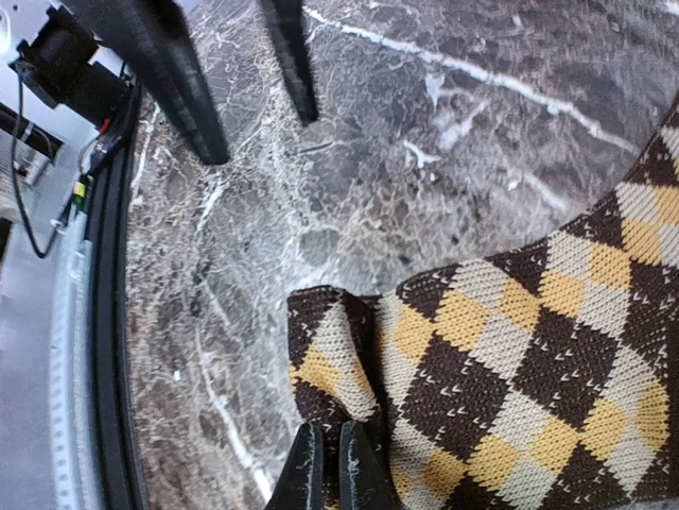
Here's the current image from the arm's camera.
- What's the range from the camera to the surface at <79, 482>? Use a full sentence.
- The z-distance from the camera to the surface at <79, 482> is 15.9 cm.
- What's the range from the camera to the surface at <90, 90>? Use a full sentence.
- The z-distance from the camera to the surface at <90, 90> is 30.9 cm.
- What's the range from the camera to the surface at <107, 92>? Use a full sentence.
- The z-distance from the camera to the surface at <107, 92> is 32.5 cm.
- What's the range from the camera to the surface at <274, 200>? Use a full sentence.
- The z-distance from the camera to the surface at <274, 200> is 15.8 cm.
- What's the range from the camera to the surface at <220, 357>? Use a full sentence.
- The z-distance from the camera to the surface at <220, 357> is 14.1 cm.
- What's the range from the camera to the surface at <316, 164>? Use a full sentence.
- The z-distance from the camera to the surface at <316, 164> is 15.3 cm.
